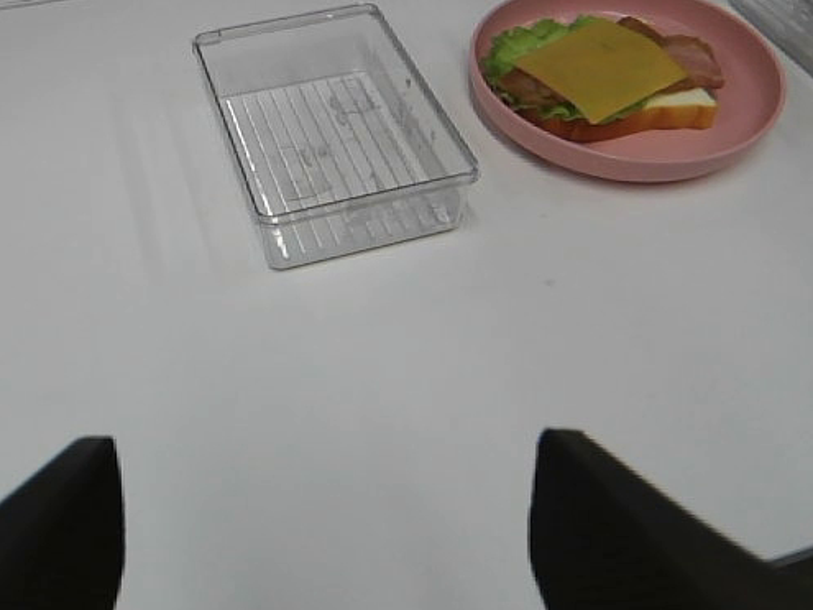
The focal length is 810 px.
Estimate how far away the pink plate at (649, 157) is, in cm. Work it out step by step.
Physical span ≈ 20.3 cm
Edge pixels: (470, 64), (782, 98)
Apparent span = √((782 − 470)² + (98 − 64)²) = 314 px
Distance = focal length × physical span / apparent span = 810 × 20.3 / 314 = 52.4 cm
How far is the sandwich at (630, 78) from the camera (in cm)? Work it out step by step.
Physical span ≈ 16.0 cm
Edge pixels: (485, 78), (723, 78)
Apparent span = 723 − 485 = 238 px
Distance = focal length × physical span / apparent span = 810 × 16.0 / 238 = 54.5 cm
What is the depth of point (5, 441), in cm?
40.5
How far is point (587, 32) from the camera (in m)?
0.575
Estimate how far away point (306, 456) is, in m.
0.398
